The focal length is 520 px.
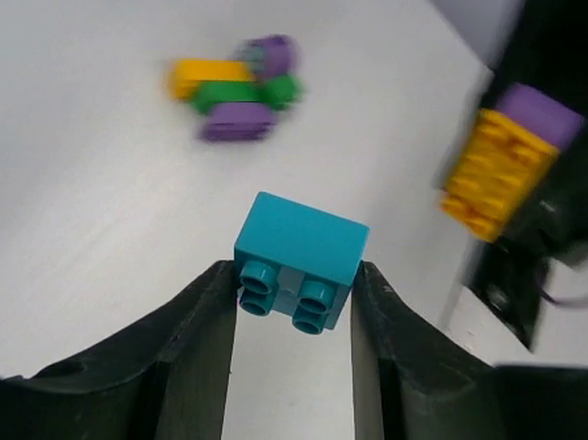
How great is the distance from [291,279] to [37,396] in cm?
9.1

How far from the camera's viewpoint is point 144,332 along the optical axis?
0.306 feet

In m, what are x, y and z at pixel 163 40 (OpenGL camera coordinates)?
(-0.113, 0.157, -0.448)

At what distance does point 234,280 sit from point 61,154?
0.920 feet

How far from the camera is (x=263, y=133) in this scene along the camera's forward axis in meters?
0.457

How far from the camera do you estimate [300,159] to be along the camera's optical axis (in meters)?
0.488

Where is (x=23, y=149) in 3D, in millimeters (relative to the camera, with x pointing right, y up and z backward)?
(-186, 49, -356)

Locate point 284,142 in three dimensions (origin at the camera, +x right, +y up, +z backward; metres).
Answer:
(-0.008, 0.073, -0.484)

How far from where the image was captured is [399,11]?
25.90 inches

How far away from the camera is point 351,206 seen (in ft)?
1.651

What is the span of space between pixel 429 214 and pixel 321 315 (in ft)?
1.465

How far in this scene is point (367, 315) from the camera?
10.4cm

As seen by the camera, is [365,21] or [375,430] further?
[365,21]

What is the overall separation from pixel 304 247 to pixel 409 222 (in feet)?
1.405

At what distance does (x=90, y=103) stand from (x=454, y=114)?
1.462 feet

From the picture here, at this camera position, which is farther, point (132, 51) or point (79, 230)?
point (132, 51)

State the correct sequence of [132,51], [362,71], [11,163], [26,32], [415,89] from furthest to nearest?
[415,89] → [362,71] → [132,51] → [26,32] → [11,163]

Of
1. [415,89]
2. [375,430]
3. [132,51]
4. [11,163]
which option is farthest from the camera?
[415,89]

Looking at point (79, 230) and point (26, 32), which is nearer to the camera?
point (79, 230)

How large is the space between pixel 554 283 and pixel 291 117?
41.4cm

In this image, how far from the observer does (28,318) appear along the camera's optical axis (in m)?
0.326

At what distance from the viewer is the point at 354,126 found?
0.542 metres

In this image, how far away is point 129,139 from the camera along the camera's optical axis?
401mm
